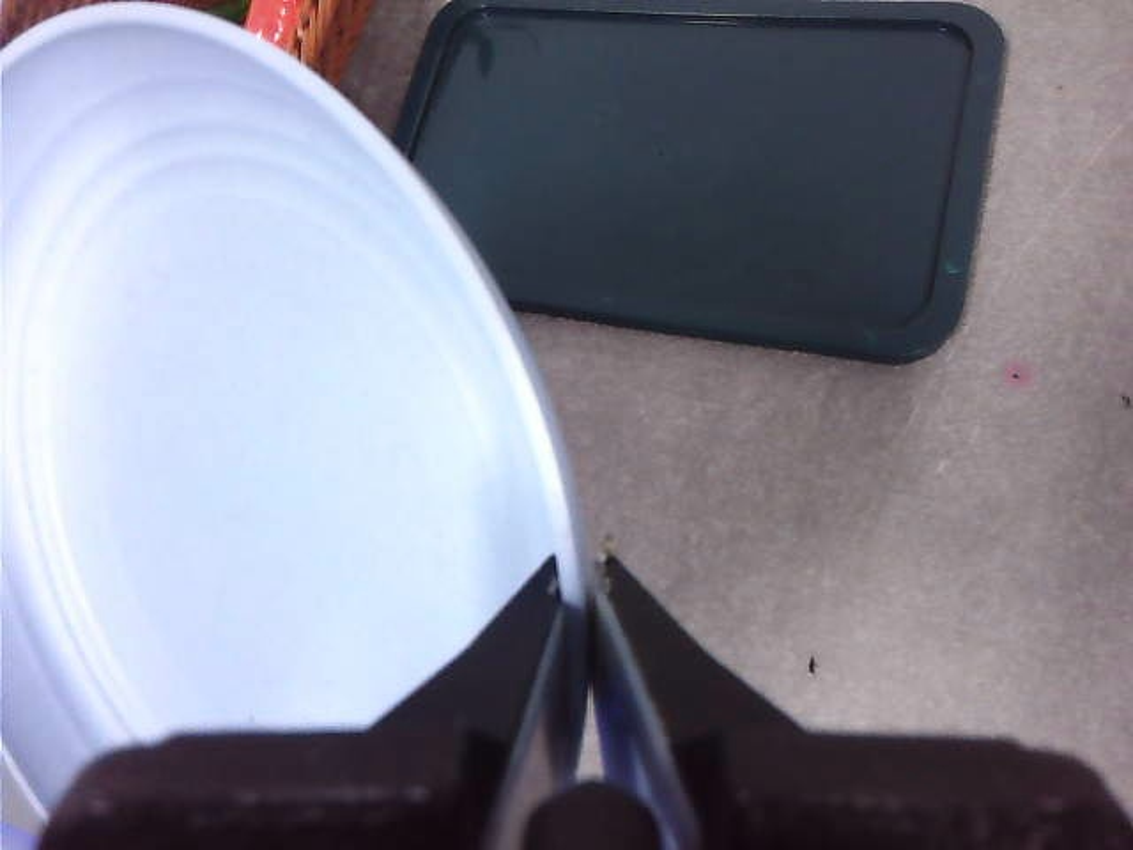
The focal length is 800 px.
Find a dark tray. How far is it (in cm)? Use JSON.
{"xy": [709, 169], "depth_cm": 36.0}
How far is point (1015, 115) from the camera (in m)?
0.336
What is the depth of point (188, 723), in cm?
19.3
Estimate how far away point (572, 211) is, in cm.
37.1
